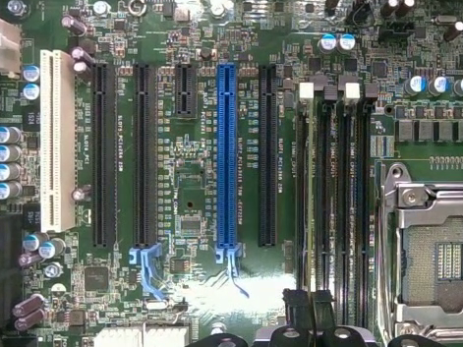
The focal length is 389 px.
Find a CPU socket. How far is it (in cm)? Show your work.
Pixel: (453, 257)
Edge pixels: (454, 181), (454, 342)
Span in the image = 342 - 181 = 161 px
Actual span ~ 8.4 cm
Depth = focal length * actual span / span in the image = 389 * 8.4 / 161 = 20.3 cm
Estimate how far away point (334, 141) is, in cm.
20.0
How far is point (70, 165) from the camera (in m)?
0.190
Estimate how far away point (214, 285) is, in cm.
19.9
